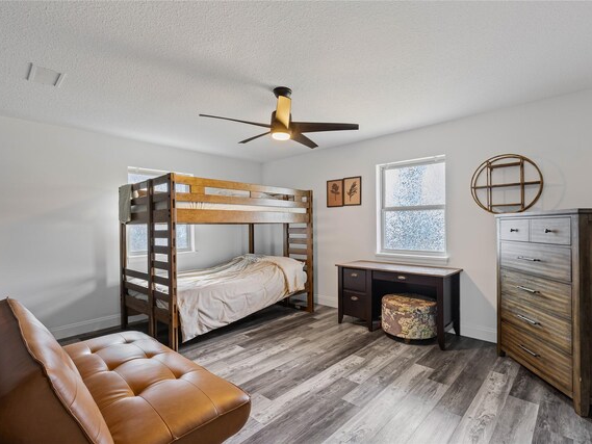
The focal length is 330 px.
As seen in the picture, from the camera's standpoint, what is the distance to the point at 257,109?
3068 millimetres

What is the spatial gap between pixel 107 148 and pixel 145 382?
317 centimetres

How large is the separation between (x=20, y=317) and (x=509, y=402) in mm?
2745

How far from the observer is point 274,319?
4.03 meters

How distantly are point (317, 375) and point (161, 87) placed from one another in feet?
8.49

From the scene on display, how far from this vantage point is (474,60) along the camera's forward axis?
7.10ft

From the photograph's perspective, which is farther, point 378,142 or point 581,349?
point 378,142

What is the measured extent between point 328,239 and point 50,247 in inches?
126

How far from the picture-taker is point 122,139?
4.00 metres

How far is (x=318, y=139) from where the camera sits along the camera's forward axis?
4120mm

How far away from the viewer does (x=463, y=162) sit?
3.31 metres

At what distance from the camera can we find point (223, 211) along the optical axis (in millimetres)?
3355

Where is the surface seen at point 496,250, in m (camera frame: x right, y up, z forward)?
(1.84, -0.26, 2.90)

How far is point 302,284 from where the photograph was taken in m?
4.35

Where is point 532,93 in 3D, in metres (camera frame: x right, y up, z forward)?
(2.01, 1.09, 2.68)

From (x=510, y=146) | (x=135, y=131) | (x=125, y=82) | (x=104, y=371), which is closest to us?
(x=104, y=371)

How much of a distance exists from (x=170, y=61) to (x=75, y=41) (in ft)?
1.71

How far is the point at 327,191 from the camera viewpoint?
458 cm

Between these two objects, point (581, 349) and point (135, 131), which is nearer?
point (581, 349)

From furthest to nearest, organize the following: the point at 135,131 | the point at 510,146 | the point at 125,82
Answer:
the point at 135,131 → the point at 510,146 → the point at 125,82

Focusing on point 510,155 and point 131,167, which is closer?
point 510,155

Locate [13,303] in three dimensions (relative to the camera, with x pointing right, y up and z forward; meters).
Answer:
(-1.32, -0.38, 1.59)

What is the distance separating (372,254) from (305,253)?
987 mm
